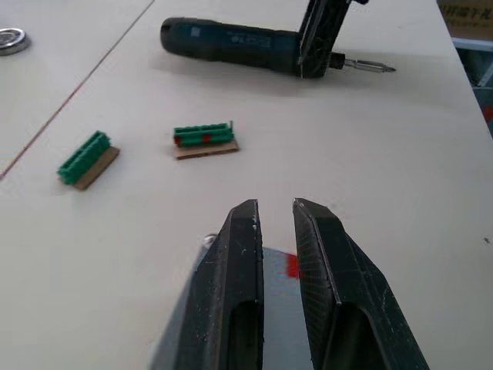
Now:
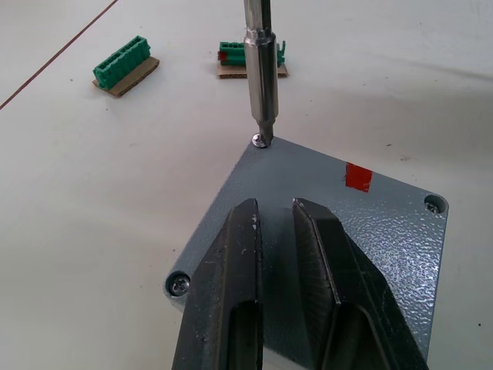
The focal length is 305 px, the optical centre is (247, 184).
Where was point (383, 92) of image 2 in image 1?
[323, 155]
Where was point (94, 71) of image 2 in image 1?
[58, 172]
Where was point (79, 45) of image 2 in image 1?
[42, 141]
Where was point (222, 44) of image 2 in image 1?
[176, 130]
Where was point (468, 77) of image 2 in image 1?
[393, 133]
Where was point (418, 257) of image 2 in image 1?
hidden
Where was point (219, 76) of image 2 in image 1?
[176, 158]
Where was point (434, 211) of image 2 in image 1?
hidden
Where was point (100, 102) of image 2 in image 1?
[66, 197]
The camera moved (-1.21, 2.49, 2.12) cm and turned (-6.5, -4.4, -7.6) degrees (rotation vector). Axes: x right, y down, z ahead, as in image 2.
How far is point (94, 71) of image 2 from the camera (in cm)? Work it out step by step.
Same point in image 1: (58, 172)
Lens distortion: small
Without the rotation = (58, 172) rotated by (6.5, 4.4, 7.6) degrees = (92, 116)
Disparity in y = 116 − 71 = 45 px
Pixels from centre = 116 − 184 = -68 px
Depth = (focal length × move down − pixels from centre × move ahead) ÷ disparity = (305 × 2.49 − (-68) × 2.12) ÷ 45 = (759.45 − (-144.16)) ÷ 45 = 903.61 ÷ 45 = 20.1 cm
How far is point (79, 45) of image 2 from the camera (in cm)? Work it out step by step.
Same point in image 1: (42, 141)
Lens distortion: small
Without the rotation = (42, 141) rotated by (6.5, 4.4, 7.6) degrees = (79, 83)
Disparity in y = 83 − 45 = 38 px
Pixels from centre = 83 − 184 = -101 px
Depth = (focal length × move down − pixels from centre × move ahead) ÷ disparity = (305 × 2.49 − (-101) × 2.12) ÷ 38 = (759.45 − (-214.12)) ÷ 38 = 973.57 ÷ 38 = 25.6 cm
